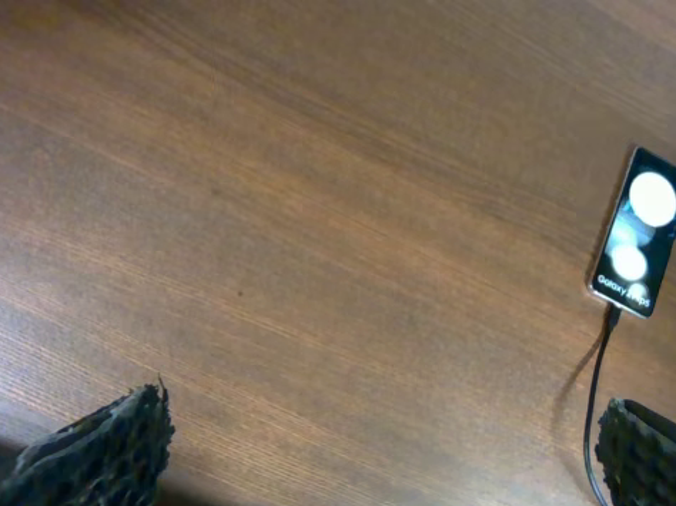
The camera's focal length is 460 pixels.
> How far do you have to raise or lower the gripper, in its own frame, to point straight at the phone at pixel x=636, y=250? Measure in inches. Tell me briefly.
The gripper should go 4.7 inches down.
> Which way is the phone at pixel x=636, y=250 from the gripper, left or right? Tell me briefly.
Right.
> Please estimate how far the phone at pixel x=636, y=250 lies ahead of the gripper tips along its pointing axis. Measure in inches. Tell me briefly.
13.3 inches forward.
